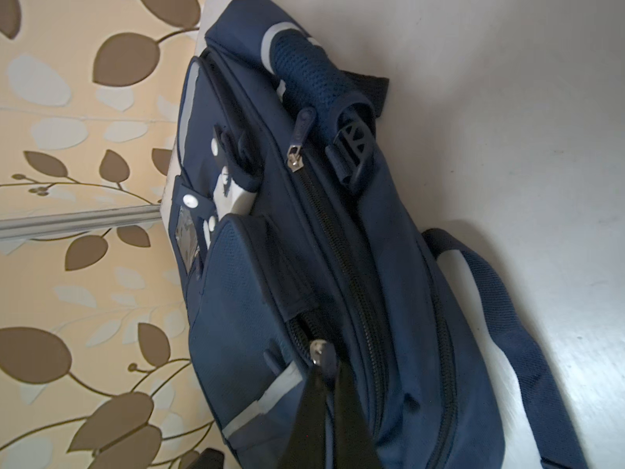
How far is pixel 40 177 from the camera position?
21.87 inches

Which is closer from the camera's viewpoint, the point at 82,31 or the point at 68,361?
the point at 82,31

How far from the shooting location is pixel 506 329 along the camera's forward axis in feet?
0.501

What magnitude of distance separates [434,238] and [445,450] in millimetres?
115

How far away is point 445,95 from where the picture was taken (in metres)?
0.163

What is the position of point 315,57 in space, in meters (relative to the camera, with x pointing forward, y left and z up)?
(0.156, -0.003, 0.099)

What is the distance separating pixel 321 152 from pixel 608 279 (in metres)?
0.160

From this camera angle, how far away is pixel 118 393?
61.3 cm

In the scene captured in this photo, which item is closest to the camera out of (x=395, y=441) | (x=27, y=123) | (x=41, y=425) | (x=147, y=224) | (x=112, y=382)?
(x=395, y=441)

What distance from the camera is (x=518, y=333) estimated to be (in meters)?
0.148

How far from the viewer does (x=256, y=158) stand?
19.1cm

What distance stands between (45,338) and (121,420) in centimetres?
22.9

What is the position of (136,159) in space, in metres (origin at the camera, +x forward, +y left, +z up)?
(0.609, 0.395, 0.159)

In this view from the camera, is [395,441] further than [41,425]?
No

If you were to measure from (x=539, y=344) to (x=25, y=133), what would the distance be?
734 mm

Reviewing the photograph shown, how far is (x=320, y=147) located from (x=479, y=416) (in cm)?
17.6

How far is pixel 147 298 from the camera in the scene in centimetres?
72.1

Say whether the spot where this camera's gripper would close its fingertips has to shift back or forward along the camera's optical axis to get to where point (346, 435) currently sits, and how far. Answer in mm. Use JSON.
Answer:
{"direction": "back", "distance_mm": 32}

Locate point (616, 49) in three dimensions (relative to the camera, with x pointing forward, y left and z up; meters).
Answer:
(0.110, -0.136, 0.077)

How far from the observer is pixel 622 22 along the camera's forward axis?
0.353 ft

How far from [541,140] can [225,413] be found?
0.327m

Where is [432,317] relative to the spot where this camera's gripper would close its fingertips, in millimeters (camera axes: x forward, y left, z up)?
(52, -64, 6)

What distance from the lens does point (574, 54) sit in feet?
0.393

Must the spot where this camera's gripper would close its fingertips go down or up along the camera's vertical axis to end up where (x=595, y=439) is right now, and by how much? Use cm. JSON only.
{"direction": "down", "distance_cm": 5.3}

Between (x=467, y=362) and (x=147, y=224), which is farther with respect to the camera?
(x=147, y=224)

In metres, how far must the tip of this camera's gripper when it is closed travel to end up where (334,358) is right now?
0.040

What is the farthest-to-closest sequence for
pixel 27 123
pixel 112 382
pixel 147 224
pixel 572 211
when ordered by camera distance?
pixel 147 224, pixel 112 382, pixel 27 123, pixel 572 211
